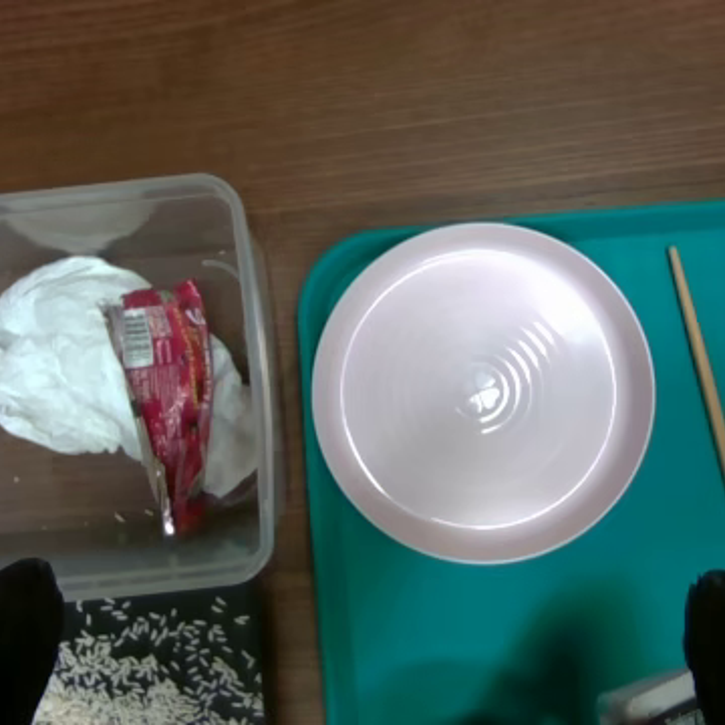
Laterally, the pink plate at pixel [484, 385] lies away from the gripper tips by 2.5 inches right.
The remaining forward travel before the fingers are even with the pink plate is 10.4 inches.
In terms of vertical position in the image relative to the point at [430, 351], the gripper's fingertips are further down.
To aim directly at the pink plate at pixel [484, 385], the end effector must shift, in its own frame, down.
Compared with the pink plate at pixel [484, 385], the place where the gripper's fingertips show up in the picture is lower.
